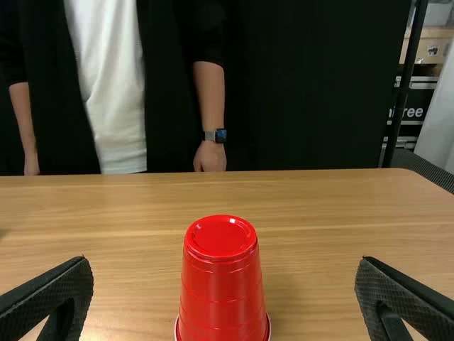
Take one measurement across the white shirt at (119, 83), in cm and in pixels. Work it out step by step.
Real size ≈ 13.9 cm
Opposite edges: (80, 89), (144, 80)
Size in pixels = sqrt((144 - 80)^2 + (89 - 80)^2) = 65 px
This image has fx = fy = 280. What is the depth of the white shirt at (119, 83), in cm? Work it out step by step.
Depth = focal length * real size / size in pixels = 280 * 13.9 / 65 = 59.9 cm
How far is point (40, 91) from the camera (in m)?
0.594
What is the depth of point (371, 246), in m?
0.392
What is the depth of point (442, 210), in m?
0.476
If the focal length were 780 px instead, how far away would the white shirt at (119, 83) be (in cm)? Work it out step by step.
Depth = focal length * real size / size in pixels = 780 * 13.9 / 65 = 166.8 cm
